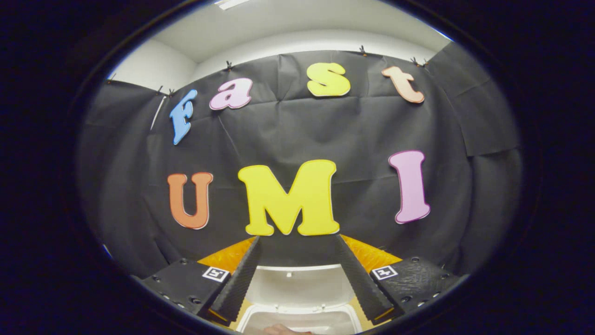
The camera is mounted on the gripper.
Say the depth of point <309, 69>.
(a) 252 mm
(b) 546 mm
(b)
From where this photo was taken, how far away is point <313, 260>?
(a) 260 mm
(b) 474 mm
(b)
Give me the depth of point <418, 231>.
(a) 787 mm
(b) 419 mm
(b)
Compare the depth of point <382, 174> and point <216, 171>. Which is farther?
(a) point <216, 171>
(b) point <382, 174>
(a)
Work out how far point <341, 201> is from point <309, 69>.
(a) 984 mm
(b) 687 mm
(b)
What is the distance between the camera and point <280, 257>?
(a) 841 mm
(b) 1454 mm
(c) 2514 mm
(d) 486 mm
(d)
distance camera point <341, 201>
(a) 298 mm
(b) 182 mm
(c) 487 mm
(c)
